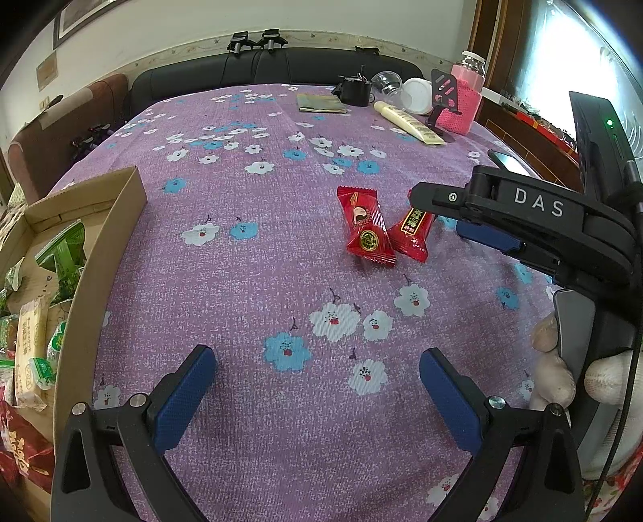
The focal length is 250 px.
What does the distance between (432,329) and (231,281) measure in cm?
12.0

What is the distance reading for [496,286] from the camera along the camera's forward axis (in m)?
0.154

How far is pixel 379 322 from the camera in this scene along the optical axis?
131 mm

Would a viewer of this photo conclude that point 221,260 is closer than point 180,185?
Yes

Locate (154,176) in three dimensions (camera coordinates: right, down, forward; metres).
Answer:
(-0.170, -0.105, 0.202)

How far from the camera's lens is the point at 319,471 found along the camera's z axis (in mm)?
83

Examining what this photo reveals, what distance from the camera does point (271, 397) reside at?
102 mm

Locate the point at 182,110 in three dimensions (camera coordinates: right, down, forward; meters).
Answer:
(-0.268, -0.331, 0.352)

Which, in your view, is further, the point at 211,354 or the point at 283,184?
the point at 283,184

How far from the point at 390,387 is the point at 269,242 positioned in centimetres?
11.3

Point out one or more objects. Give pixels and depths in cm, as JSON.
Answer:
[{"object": "cardboard box", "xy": [120, 209], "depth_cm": 13.0}]

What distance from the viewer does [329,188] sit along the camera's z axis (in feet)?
0.649

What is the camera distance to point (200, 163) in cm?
21.6

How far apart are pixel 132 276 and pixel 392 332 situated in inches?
6.63

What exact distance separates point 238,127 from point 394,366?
1.084 feet

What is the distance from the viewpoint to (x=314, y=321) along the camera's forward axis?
0.421ft

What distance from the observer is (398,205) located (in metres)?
0.196

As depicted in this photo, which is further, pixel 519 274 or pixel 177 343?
pixel 519 274
